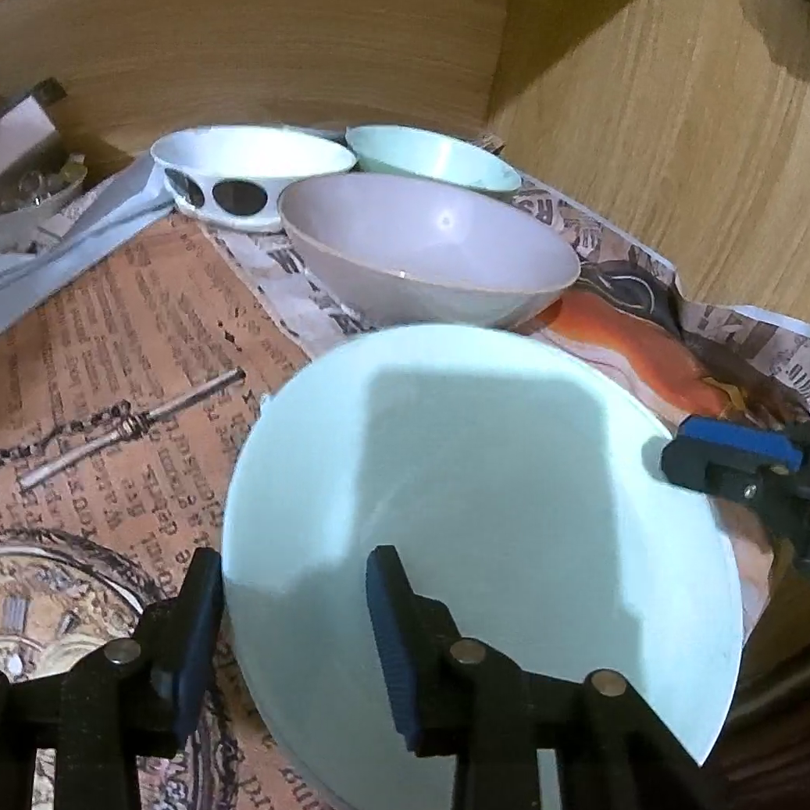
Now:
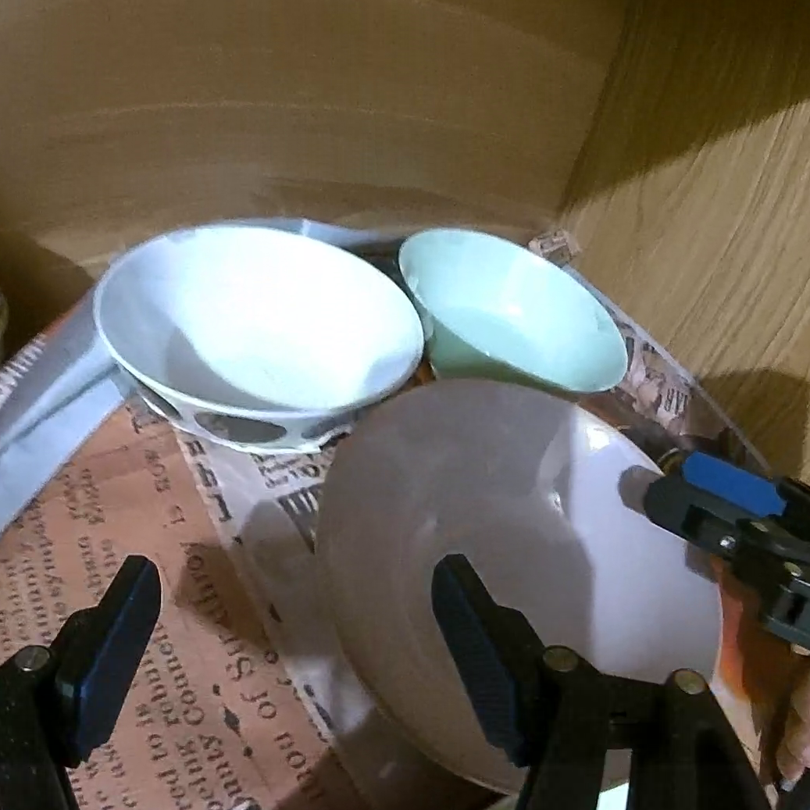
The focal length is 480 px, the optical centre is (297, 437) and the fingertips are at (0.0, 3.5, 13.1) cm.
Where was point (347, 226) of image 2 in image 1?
[316, 128]
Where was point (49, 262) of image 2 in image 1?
[109, 153]
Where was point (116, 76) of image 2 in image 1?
[157, 34]
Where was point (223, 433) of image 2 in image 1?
[229, 205]
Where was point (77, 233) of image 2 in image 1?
[130, 133]
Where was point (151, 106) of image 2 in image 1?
[180, 52]
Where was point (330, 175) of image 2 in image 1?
[303, 95]
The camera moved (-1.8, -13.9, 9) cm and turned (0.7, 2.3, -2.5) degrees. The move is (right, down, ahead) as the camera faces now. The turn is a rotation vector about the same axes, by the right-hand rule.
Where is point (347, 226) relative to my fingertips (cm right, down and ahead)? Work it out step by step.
Same point in image 1: (316, 128)
Lens distortion: too large to triangulate
Estimated depth ~ 29.4 cm
Right of the camera ~ 3.3 cm
Down from the camera ~ -13.9 cm
From the fingertips = (right, down, depth) - fingertips = (3.3, -13.9, 29.4) - (0.0, 3.5, 13.1) = (3.3, -17.4, 16.3) cm
If I closed now, would that point be between the fingertips? no
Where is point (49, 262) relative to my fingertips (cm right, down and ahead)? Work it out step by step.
Same point in image 1: (109, 153)
Lens distortion: too large to triangulate
Estimated depth ~ 23.0 cm
Right of the camera ~ -13.9 cm
Down from the camera ~ -9.8 cm
From the fingertips = (right, down, depth) - fingertips = (-13.9, -9.8, 23.0) - (0.0, 3.5, 13.1) = (-13.9, -13.3, 9.9) cm
If I closed now, would that point be between the fingertips? no
